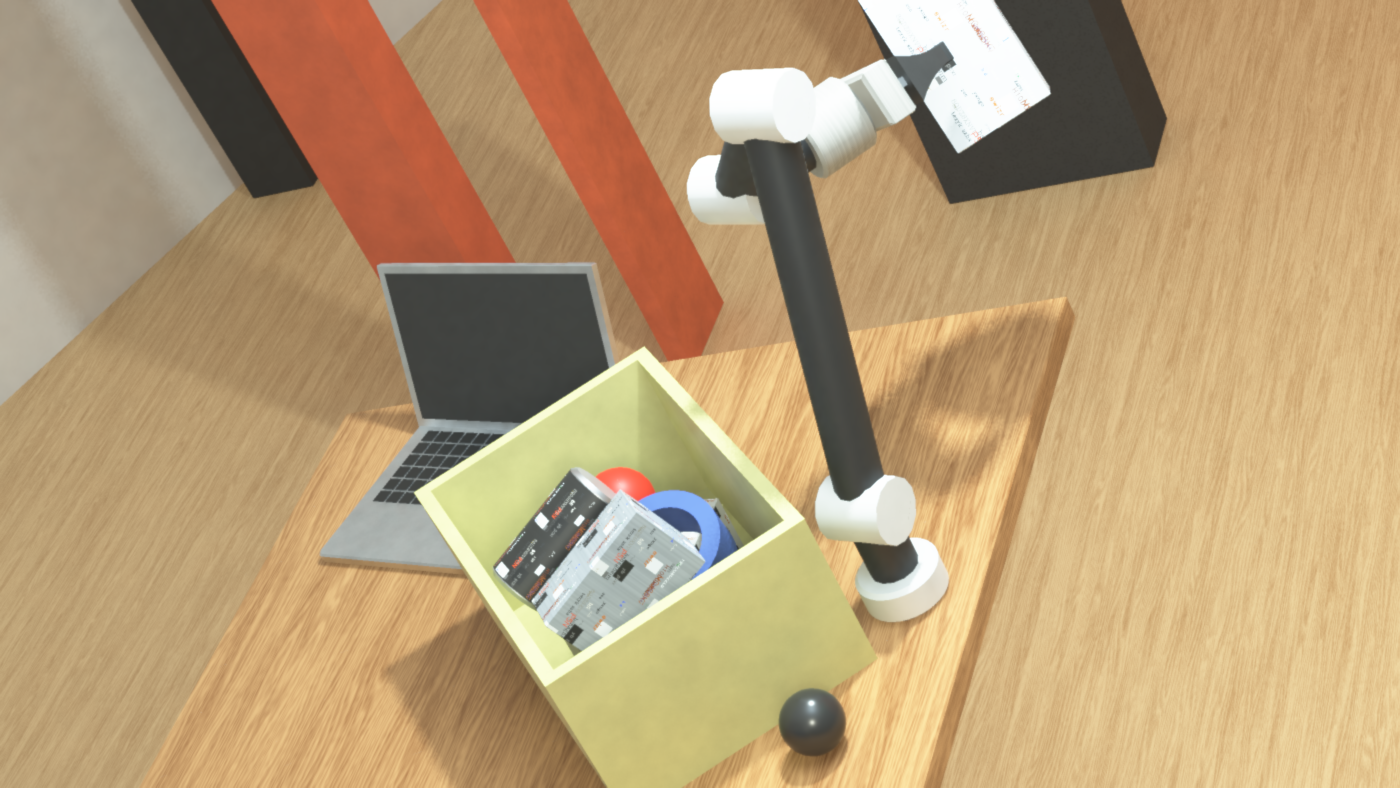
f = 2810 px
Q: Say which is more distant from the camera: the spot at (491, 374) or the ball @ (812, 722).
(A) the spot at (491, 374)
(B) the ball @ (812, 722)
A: (A) the spot at (491, 374)
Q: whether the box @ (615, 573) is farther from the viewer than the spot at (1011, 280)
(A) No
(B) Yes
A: (A) No
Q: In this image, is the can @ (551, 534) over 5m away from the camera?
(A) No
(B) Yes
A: (A) No
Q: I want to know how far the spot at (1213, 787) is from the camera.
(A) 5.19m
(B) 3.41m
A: (B) 3.41m
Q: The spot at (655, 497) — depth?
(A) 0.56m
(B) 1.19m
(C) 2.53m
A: (C) 2.53m
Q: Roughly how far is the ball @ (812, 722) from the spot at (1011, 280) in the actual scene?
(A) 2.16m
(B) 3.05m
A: (A) 2.16m
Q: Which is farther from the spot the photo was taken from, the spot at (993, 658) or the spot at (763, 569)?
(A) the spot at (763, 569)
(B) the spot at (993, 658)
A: (B) the spot at (993, 658)
